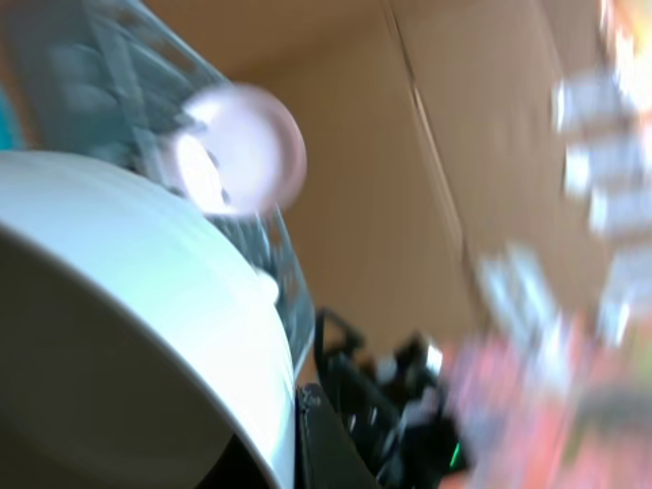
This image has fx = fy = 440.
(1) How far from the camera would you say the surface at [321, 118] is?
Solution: 106.5 cm
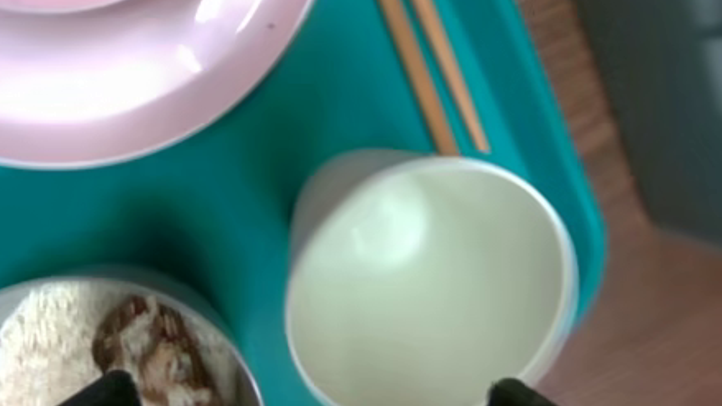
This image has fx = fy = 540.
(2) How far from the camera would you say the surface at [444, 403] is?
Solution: 15.6 cm
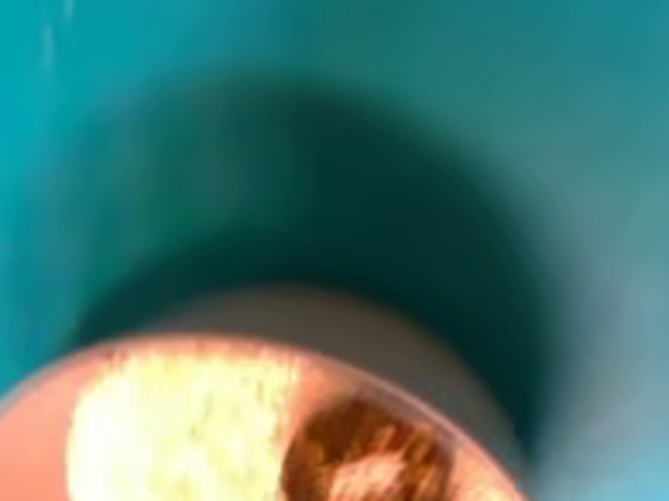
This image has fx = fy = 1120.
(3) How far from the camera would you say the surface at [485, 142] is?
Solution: 20.7 cm
